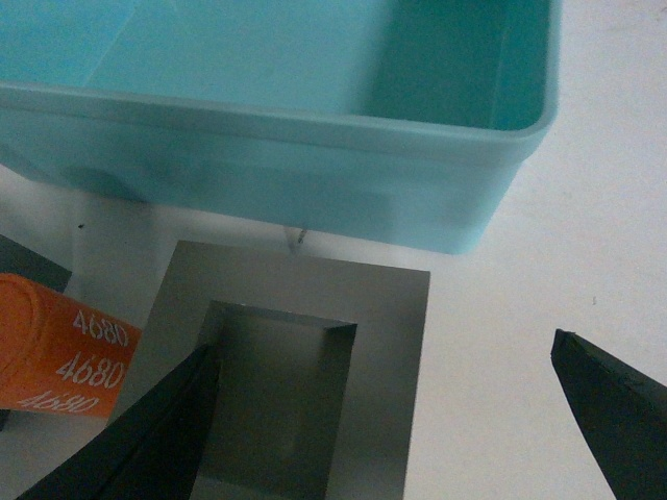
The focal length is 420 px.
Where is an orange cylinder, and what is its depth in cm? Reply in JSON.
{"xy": [66, 353], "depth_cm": 15.7}
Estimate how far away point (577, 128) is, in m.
0.244
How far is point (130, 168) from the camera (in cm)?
21.7
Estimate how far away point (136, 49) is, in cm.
33.3
